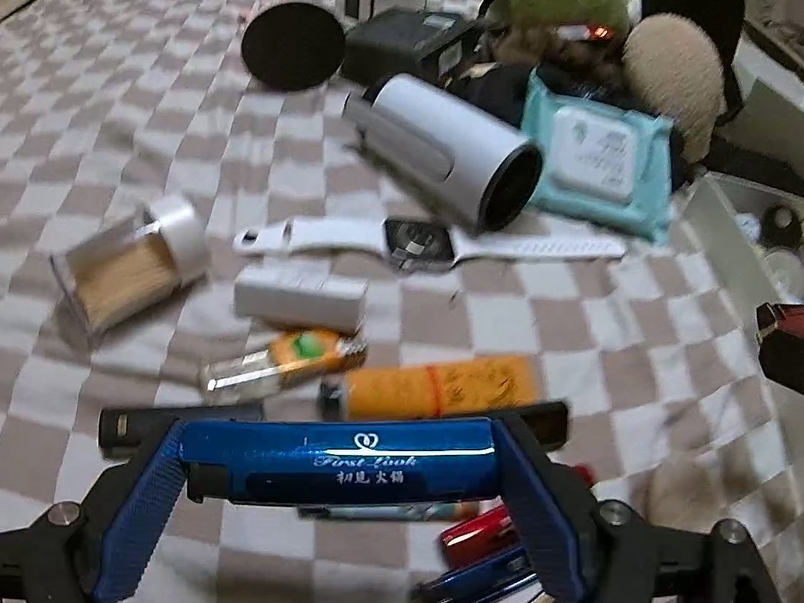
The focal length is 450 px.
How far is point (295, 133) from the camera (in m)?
0.35
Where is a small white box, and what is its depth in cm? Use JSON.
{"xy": [295, 296], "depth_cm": 22.0}
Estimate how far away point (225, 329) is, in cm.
22.9
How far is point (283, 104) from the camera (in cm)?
37.7
